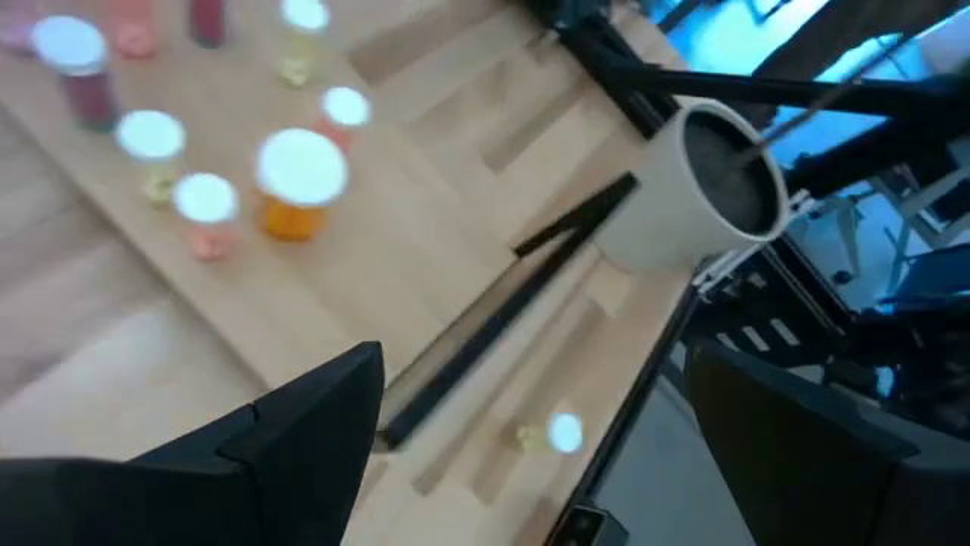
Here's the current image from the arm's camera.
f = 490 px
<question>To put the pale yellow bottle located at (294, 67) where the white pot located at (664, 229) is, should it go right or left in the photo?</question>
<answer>Right</answer>
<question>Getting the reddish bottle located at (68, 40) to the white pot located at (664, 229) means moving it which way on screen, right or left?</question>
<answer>Right</answer>
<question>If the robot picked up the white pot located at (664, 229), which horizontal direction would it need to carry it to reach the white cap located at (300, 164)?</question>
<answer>Left</answer>
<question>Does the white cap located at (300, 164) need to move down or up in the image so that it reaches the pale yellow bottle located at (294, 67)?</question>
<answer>Up</answer>
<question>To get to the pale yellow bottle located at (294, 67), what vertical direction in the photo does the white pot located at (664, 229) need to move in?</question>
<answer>Up</answer>
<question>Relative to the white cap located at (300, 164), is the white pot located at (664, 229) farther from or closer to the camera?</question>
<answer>Farther</answer>
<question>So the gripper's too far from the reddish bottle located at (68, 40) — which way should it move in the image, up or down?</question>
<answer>Up</answer>
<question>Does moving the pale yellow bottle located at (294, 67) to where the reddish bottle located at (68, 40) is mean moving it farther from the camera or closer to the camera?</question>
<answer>Closer</answer>
